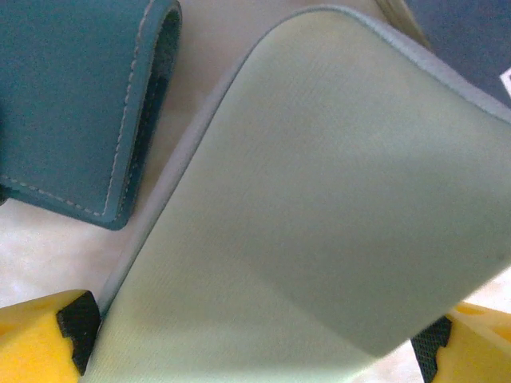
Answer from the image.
Self-check: in my camera frame, up or down to aim at the pale green pouch located at (319, 200)?
up
Self-check: in my camera frame, up or down to aim at the teal case located at (73, 104)?
up
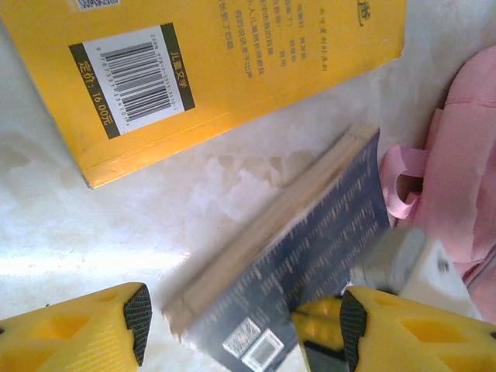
Self-check: in my camera frame, up or down to aim at the barcode located at (132, 77)?
up
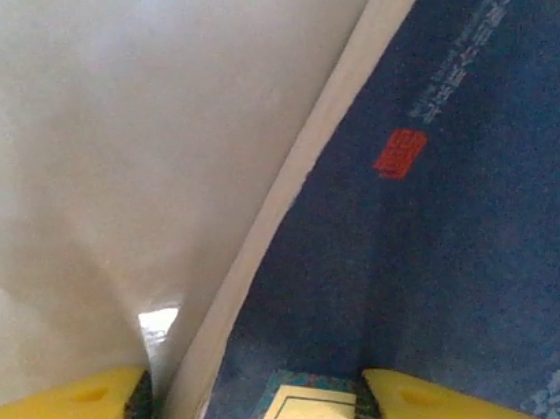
Self-check: in my camera frame, up or down to aim at the blue book located at (532, 208)?
up
